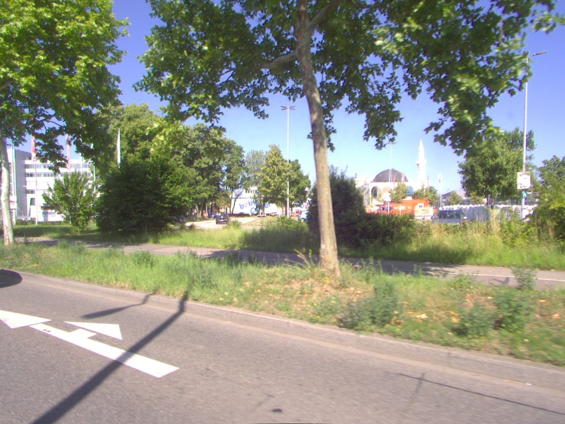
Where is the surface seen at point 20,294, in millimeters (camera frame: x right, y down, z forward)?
(-5289, 1607, 7108)

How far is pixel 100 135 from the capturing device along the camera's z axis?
55.9 feet

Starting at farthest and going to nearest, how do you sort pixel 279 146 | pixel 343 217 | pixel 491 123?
1. pixel 279 146
2. pixel 343 217
3. pixel 491 123

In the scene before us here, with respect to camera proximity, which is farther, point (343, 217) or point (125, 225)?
point (125, 225)

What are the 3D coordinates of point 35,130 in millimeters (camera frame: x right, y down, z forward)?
(-11448, -3593, 16392)

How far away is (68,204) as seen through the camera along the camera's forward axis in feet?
85.1

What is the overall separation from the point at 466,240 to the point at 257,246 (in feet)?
27.2

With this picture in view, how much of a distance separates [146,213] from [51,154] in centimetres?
629

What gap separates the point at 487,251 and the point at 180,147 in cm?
955

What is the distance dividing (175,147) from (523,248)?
402 inches

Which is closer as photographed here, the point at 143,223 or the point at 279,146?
the point at 143,223

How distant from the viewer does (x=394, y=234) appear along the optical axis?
45.0ft

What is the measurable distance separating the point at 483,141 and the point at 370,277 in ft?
10.2

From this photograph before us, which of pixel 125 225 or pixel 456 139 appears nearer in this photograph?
pixel 456 139

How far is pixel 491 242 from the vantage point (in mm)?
10883

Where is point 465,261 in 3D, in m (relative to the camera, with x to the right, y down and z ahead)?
(5.65, 1.46, 10.54)

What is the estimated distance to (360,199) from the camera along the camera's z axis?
1546cm

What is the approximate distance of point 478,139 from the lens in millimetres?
6144

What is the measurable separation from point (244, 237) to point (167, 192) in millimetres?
7291

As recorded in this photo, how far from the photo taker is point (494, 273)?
29.1 feet

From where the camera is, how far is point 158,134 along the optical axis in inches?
301

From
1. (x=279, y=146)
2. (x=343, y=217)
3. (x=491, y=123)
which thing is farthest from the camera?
(x=279, y=146)

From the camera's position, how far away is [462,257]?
1069cm
